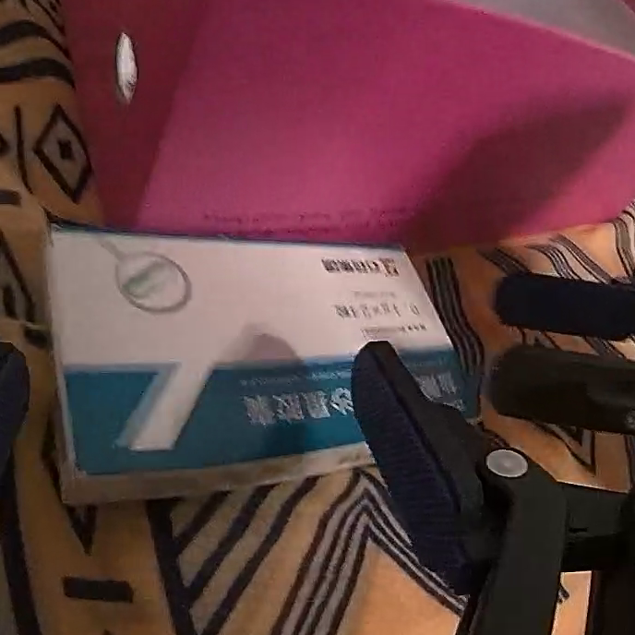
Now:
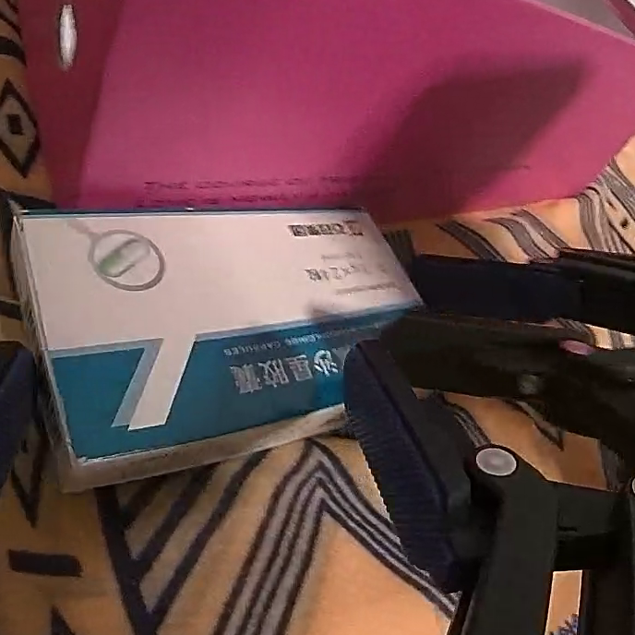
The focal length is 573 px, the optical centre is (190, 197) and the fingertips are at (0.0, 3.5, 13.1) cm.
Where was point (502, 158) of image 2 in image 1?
[545, 188]
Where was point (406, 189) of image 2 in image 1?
[452, 219]
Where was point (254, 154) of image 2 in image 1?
[311, 188]
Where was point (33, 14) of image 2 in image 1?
[84, 38]
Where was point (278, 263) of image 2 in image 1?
[307, 296]
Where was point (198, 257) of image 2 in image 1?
[226, 285]
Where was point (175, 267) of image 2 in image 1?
[201, 292]
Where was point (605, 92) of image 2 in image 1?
out of view
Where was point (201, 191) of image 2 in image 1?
[256, 223]
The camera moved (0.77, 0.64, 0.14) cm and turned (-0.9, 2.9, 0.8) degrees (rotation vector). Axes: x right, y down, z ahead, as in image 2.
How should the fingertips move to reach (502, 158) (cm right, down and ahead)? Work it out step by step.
Same point in image 1: (545, 188)
Lens distortion: too large to triangulate
Depth by eye: about 21.2 cm
Right of the camera: about 12.9 cm
Down from the camera: about -1.6 cm
Offset = (right, down, depth) - fingertips = (12.9, -1.6, 21.2) - (0.0, 3.5, 13.1) = (12.9, -5.1, 8.1) cm
Between the fingers? no
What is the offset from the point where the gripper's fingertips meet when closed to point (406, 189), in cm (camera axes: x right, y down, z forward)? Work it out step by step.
Same point in image 1: (452, 219)
Lens distortion: too large to triangulate
Depth by eye: about 20.5 cm
Right of the camera: about 8.1 cm
Down from the camera: about -0.3 cm
Offset = (right, down, depth) - fingertips = (8.1, -0.3, 20.5) - (0.0, 3.5, 13.1) = (8.1, -3.8, 7.4) cm
Between the fingers? no
